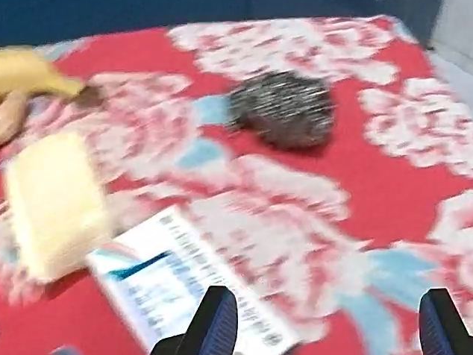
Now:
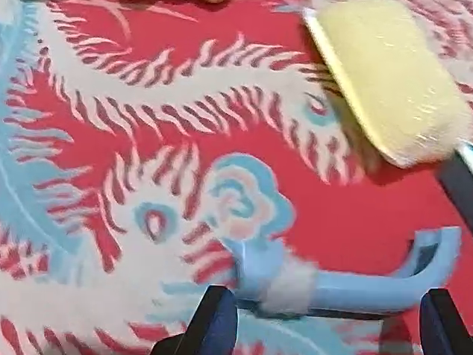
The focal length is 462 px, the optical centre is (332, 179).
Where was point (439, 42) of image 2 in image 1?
[126, 144]
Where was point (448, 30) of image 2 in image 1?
[138, 127]
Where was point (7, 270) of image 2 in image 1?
out of view
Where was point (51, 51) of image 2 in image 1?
out of view
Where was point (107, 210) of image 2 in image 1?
out of view
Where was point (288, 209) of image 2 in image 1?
out of view
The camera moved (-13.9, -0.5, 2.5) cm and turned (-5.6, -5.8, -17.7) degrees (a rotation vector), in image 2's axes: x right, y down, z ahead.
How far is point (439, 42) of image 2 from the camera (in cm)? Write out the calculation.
Same point in image 1: (126, 144)
Lens distortion: too large to triangulate
Estimated depth ≈ 23.7 cm
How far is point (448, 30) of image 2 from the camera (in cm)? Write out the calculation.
Same point in image 1: (138, 127)
Lens distortion: too large to triangulate
Estimated depth ≈ 24.6 cm
